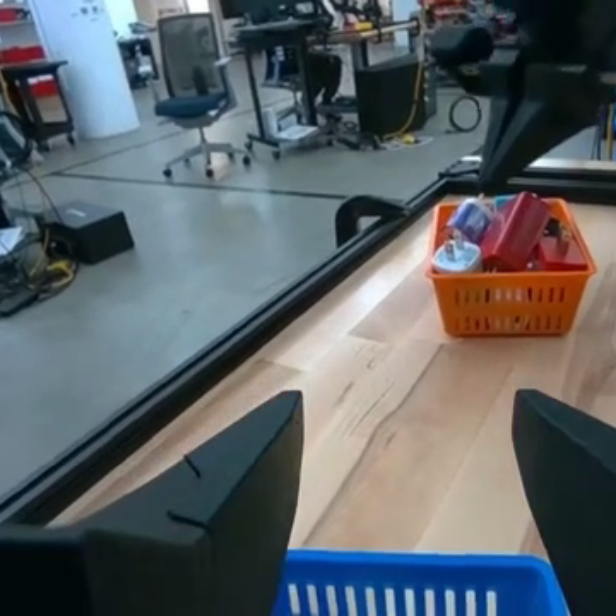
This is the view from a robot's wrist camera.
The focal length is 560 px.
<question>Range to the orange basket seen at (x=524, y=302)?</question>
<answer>38.4 centimetres</answer>
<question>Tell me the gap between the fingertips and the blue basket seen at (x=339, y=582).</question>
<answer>11.8 centimetres</answer>
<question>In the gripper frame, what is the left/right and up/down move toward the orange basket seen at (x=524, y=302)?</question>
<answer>10.2 centimetres to the right / 6.8 centimetres down</answer>
